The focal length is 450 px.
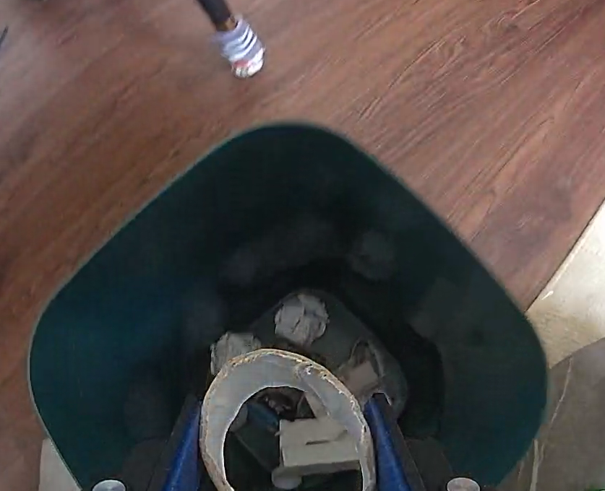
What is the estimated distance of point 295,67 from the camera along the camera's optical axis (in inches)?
23.75

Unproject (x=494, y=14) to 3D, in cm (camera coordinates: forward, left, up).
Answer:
(62.6, -32.4, 39.6)

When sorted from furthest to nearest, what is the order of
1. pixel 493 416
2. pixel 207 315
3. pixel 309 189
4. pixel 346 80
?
pixel 346 80
pixel 207 315
pixel 309 189
pixel 493 416

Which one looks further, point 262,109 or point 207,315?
point 262,109

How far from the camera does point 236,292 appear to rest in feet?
1.33

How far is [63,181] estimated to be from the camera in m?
0.57

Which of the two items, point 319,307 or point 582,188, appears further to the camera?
point 582,188

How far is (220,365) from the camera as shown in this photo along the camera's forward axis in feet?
1.44

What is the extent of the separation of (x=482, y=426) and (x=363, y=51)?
0.54 metres

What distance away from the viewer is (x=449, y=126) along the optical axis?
554 millimetres

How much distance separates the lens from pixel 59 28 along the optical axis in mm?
698

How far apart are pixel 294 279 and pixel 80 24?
66.3 centimetres

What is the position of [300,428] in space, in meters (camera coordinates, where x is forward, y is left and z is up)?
(0.400, 0.001, -0.175)

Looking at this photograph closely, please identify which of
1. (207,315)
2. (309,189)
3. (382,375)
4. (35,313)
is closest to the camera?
(309,189)

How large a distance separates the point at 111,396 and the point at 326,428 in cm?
21.1

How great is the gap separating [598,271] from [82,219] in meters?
0.68

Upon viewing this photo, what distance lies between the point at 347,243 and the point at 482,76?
1.366ft

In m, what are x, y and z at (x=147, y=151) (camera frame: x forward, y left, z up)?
(0.573, 0.210, 0.131)

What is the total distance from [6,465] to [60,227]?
1.115 ft

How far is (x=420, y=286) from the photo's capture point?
11.02 inches

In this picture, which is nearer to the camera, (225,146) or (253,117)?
(225,146)

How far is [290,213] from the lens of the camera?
323mm

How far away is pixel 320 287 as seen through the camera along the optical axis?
46.9 cm
